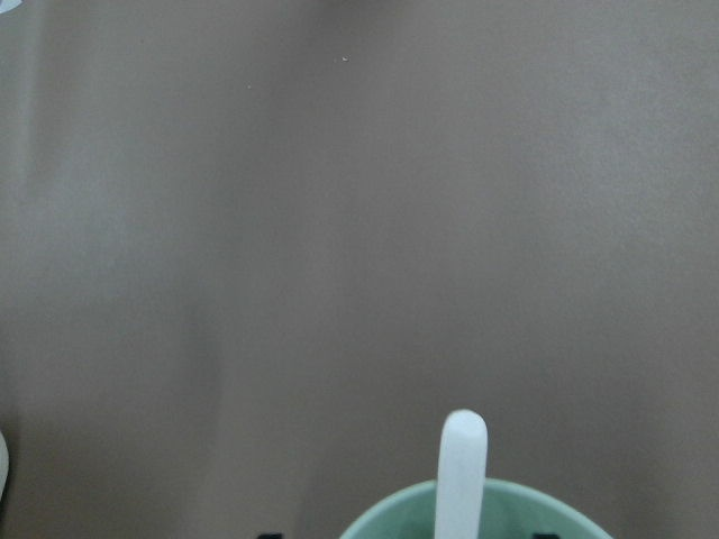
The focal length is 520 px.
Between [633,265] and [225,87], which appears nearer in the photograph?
[633,265]

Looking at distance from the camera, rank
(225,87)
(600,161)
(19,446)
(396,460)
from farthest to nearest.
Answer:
(225,87)
(19,446)
(600,161)
(396,460)

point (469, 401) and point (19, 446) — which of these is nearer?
point (469, 401)

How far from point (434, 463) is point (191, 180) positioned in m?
0.243

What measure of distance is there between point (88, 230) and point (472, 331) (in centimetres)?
27.6

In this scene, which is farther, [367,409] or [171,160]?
[171,160]

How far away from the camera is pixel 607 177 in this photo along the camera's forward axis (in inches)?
11.12

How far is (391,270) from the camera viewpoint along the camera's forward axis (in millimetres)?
298

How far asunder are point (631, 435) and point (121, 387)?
0.282 meters

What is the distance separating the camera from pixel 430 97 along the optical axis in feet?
1.084

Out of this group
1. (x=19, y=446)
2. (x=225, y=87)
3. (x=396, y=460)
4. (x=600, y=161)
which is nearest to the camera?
(x=396, y=460)

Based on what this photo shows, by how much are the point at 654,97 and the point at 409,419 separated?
224mm

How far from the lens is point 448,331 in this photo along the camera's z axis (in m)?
0.277

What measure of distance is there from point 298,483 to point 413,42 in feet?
0.932

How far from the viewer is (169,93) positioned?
0.395m

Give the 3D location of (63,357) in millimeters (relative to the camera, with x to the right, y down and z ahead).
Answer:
(-193, 58, 337)

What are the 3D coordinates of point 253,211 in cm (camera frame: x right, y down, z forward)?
(-7.0, -3.7, 33.7)

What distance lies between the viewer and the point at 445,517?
211mm

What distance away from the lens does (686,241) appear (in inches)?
10.26

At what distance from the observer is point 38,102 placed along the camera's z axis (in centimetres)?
43.2

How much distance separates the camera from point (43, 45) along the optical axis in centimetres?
45.8

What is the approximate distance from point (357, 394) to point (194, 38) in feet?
1.010

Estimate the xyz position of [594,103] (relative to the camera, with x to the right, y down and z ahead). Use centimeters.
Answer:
(13.5, -9.5, 29.9)
